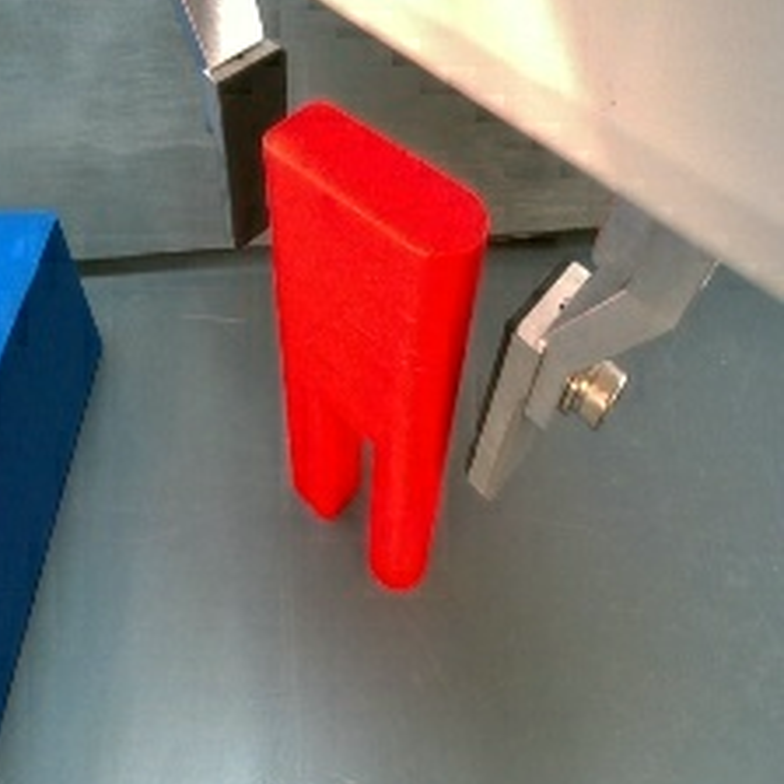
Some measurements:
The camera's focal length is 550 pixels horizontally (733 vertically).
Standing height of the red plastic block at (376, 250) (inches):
4.0
